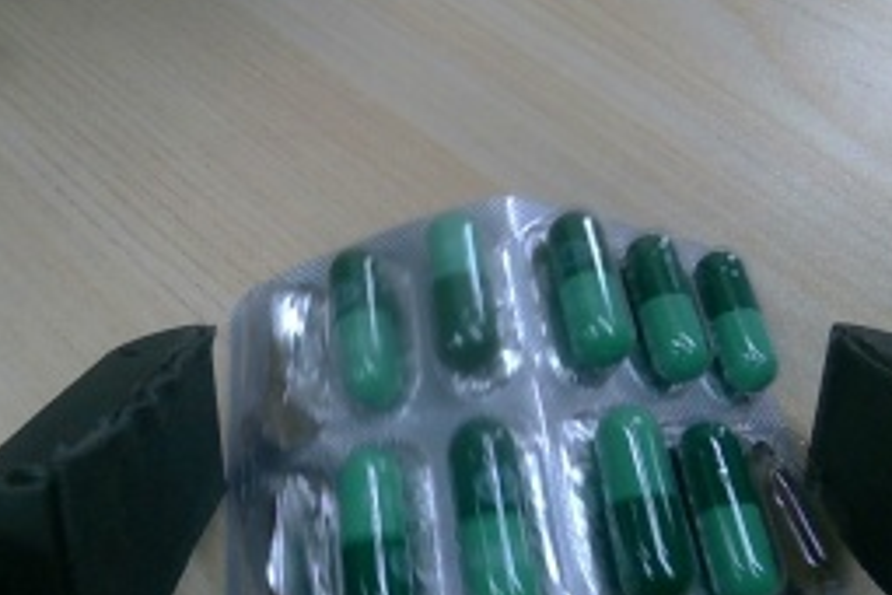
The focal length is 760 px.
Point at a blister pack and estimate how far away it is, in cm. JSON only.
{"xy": [522, 512], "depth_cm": 8.0}
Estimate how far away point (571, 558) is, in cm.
7.9
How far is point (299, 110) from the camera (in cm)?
13.4
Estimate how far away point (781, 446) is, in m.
0.090
